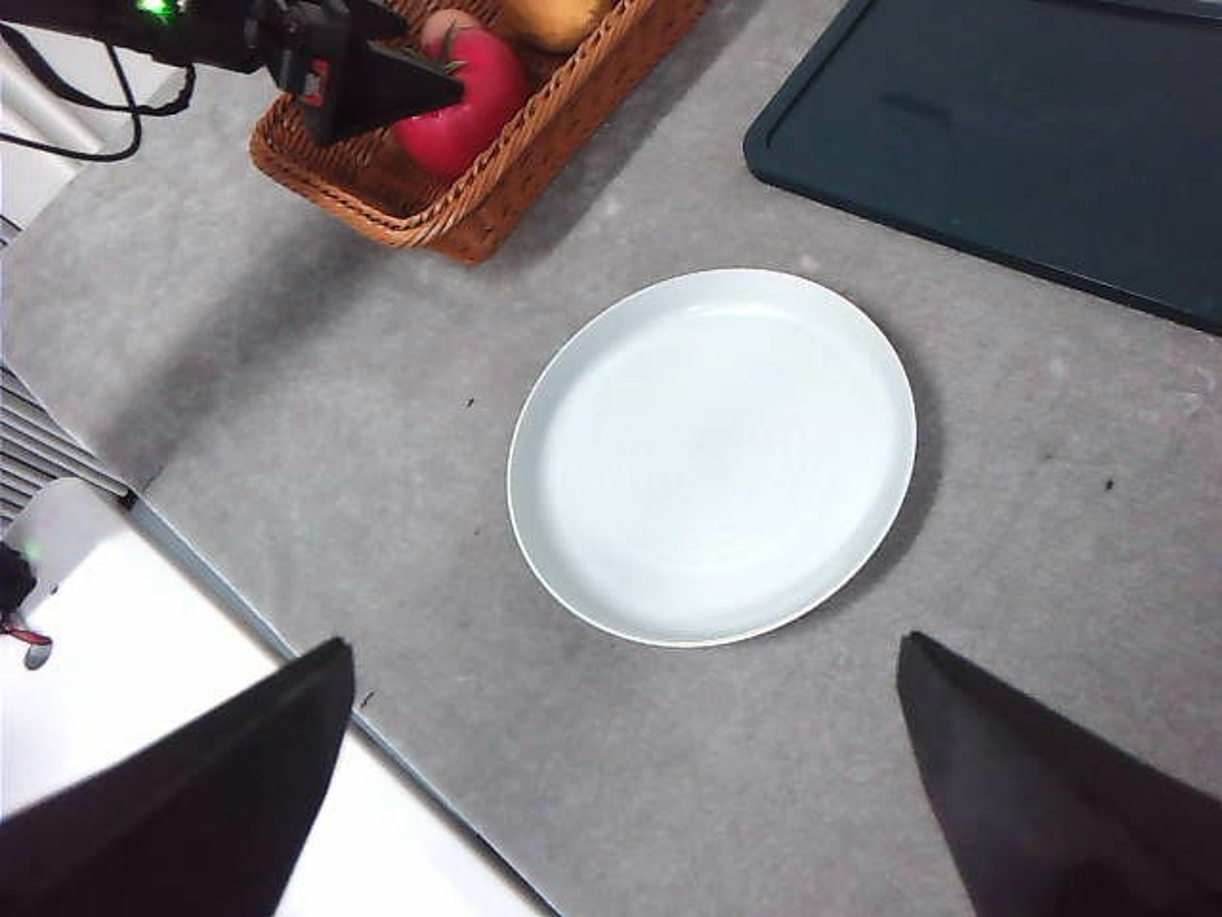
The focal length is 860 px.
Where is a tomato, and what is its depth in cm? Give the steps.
Pixel: (470, 86)
Edges: (409, 154), (502, 41)
Size in the image = √((502 - 409)² + (154 - 41)²) = 146 px
Actual size ≈ 8.1 cm
Depth = focal length · actual size / size in the image = 860 · 8.1 / 146 = 47.7 cm
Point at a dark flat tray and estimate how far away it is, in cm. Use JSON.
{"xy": [1012, 134], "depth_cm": 41.1}
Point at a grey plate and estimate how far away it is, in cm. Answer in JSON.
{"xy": [709, 449], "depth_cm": 39.3}
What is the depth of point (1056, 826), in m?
0.085
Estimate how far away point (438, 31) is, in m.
0.487
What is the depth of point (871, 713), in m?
0.325
